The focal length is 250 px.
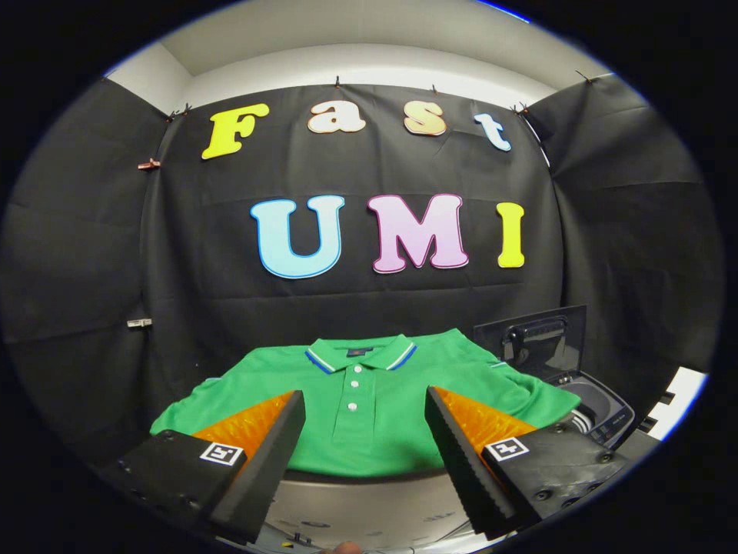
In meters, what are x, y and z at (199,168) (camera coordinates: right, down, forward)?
(-0.679, -0.517, 0.757)

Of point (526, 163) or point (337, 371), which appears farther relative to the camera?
point (526, 163)

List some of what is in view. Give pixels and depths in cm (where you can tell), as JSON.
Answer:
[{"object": "green polo shirt", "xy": [366, 408], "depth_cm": 20.9}, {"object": "washing machine", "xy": [596, 408]}]

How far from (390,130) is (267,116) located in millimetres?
526

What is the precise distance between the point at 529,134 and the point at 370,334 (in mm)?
1473

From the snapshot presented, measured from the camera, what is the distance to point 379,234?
0.875m

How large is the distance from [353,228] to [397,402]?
28.77 inches

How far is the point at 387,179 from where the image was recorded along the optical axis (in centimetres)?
87.7

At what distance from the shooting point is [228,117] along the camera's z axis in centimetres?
75.9

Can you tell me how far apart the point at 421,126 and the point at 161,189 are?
1.150 metres

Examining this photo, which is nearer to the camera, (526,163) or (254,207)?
(254,207)

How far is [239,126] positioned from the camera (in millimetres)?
772

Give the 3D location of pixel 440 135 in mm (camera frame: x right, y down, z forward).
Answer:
(312, -714, 905)

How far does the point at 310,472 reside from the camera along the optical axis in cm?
12.6

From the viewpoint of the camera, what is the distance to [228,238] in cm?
79.1

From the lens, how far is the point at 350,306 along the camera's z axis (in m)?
0.864

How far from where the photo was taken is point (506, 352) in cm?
46.7

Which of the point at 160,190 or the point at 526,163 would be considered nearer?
the point at 160,190
